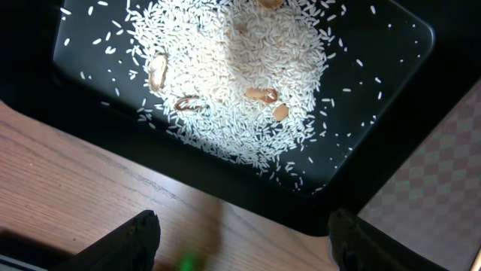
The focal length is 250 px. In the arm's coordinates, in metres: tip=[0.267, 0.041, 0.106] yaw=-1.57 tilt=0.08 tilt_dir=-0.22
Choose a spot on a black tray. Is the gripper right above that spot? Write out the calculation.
Black tray: pixel (42, 91)
Going straight down, the gripper lands at: (239, 125)
Offset right in the image ≈ -0.144 m
Offset up in the image ≈ 0.029 m
Image right, in the arm's axes = (cos(yaw), sin(yaw)) = (cos(-1.57), sin(-1.57)) = (0.001, -1.000)
Image up, in the arm's axes = (-sin(yaw), cos(yaw)) = (1.000, 0.001)
Move = offset right × image right + offset up × image up = -0.144 × (0.001, -1.000) + 0.029 × (1.000, 0.001) = (0.029, 0.144) m
New position = tip + move = (0.267, 0.041) + (0.029, 0.144) = (0.296, 0.185) m
Distance to move = √(0.029² + 0.144²) = 0.147 m
Lined up (within 0.02 m)? 0.147 ≥ 0.02, so no
